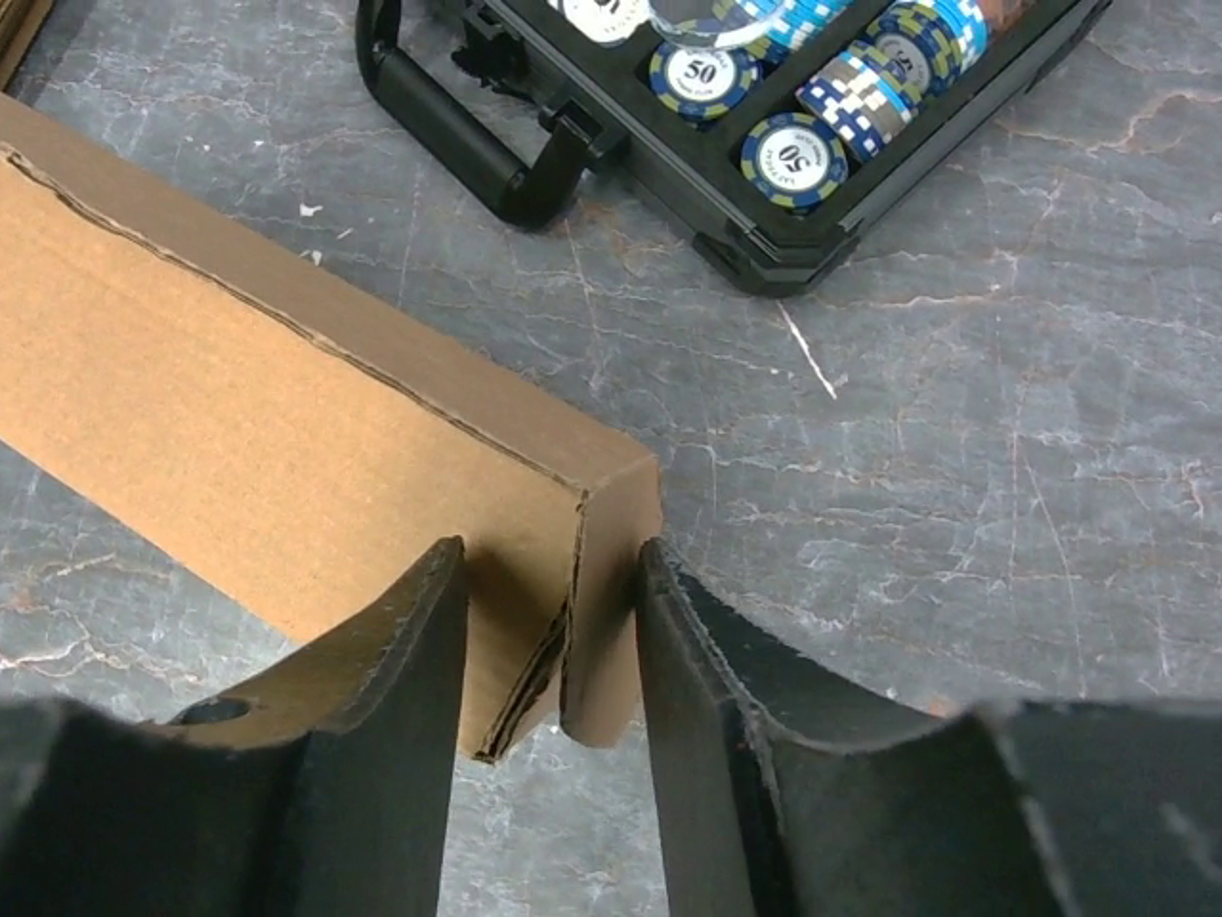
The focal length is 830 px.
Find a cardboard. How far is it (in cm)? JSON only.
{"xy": [279, 425], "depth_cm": 15.7}
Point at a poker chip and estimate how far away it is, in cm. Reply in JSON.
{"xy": [797, 167], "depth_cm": 31.7}
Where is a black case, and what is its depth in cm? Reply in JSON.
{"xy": [531, 58], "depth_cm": 34.0}
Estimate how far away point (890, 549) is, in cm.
33.4
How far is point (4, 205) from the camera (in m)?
0.17
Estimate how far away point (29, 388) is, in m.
0.17
